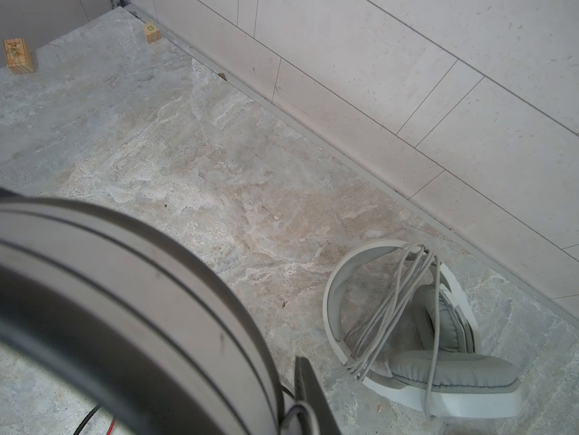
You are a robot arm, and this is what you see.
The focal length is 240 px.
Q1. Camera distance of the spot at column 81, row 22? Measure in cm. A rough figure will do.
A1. The spot at column 81, row 22 sits about 52 centimeters away.

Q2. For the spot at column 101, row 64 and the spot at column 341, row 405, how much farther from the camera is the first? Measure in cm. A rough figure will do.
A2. The spot at column 101, row 64 is 13 centimeters farther back.

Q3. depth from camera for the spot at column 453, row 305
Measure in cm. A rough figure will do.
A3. The depth is 31 centimeters.

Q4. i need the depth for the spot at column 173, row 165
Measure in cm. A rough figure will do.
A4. Depth: 39 centimeters.

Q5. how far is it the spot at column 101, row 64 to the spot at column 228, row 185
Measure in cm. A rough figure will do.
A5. My estimate is 32 centimeters.

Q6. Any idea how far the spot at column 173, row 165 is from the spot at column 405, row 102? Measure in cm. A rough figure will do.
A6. Around 38 centimeters, point to point.

